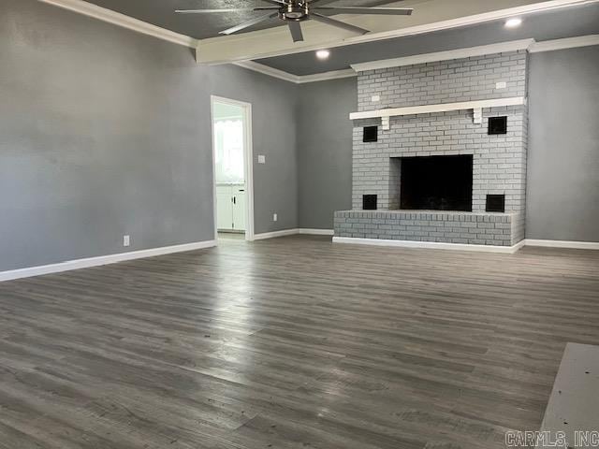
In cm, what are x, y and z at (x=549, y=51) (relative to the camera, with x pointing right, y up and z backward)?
(331, 228, -616)

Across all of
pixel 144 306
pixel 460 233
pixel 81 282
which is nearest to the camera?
pixel 144 306

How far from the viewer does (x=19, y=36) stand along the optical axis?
441 centimetres

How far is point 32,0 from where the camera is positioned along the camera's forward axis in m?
4.48

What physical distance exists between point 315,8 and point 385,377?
119 inches

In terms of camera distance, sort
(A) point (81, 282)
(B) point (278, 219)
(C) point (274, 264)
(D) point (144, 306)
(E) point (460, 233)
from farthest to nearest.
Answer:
1. (B) point (278, 219)
2. (E) point (460, 233)
3. (C) point (274, 264)
4. (A) point (81, 282)
5. (D) point (144, 306)

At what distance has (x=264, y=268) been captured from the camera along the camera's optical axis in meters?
4.84

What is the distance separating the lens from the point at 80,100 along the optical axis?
496 cm

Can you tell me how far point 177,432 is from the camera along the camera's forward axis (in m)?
1.63

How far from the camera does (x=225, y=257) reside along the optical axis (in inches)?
222

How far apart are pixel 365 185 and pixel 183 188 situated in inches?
111

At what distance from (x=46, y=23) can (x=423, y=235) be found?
16.6 ft

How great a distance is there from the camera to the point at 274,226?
798 cm

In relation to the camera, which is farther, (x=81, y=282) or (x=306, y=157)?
(x=306, y=157)

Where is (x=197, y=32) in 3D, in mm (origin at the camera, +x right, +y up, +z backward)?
(-1280, 2403, -5820)

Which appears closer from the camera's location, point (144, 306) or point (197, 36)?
point (144, 306)

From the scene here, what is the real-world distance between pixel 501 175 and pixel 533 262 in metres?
1.62

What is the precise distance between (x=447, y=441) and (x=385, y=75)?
629 centimetres

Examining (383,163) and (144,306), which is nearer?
(144,306)

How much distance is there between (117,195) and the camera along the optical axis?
5.37 meters

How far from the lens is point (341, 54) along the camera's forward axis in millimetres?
6582

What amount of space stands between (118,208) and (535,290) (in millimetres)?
4377

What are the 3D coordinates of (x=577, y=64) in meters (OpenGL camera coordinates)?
(3.60, 2.08, -6.03)
